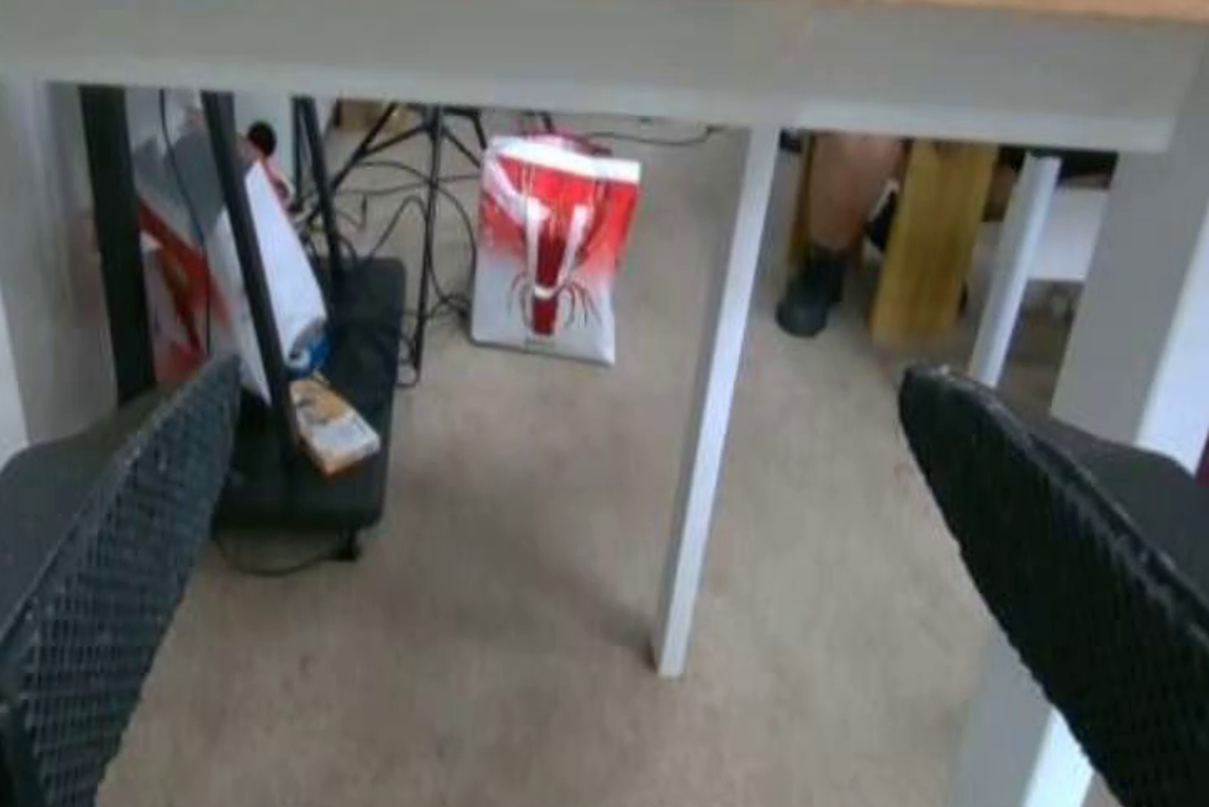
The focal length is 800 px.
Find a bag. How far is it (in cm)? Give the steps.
Location: (558, 202)
Endpoints: (479, 235), (620, 255)
Size in pixels = √((620 − 479)² + (255 − 235)²) = 142 px
Real size ≈ 26.8 cm
Depth = focal length × real size ÷ size in pixels = 800 × 26.8 ÷ 142 = 151.0 cm
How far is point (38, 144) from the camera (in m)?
0.959
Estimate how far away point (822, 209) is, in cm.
172.0
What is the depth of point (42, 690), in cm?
6.8
